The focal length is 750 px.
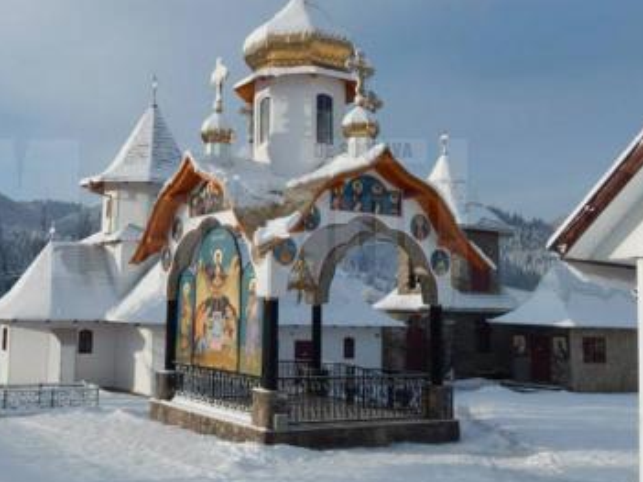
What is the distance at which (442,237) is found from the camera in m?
15.4

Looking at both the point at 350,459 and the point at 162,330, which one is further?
the point at 162,330

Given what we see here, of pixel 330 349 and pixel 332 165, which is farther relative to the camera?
pixel 330 349

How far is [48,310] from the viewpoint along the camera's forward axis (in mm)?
23758

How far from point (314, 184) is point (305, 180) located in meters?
0.43

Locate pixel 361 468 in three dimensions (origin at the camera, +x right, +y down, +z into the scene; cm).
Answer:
(59, 352, 1202)

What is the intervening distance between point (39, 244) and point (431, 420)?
58.3 metres

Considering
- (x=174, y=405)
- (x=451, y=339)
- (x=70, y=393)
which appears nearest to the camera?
(x=174, y=405)

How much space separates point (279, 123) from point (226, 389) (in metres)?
5.98

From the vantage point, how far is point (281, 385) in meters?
17.0

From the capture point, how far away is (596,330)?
28917 mm

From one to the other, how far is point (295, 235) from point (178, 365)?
17.7ft

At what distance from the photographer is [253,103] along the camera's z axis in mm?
17855

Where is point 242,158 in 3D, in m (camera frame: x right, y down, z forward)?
(-1.78, -1.86, 16.74)

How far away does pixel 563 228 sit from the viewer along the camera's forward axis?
932 centimetres

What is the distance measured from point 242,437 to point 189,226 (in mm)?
4841

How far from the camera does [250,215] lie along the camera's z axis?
46.1 ft

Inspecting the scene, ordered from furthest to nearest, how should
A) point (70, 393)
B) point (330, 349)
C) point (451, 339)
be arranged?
point (451, 339), point (330, 349), point (70, 393)

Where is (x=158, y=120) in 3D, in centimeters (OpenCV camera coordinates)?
(-663, -493, 2982)

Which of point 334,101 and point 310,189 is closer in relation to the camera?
point 310,189

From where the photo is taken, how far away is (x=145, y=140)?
2924 centimetres

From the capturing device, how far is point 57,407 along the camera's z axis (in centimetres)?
1978

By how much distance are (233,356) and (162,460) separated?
4.04 metres
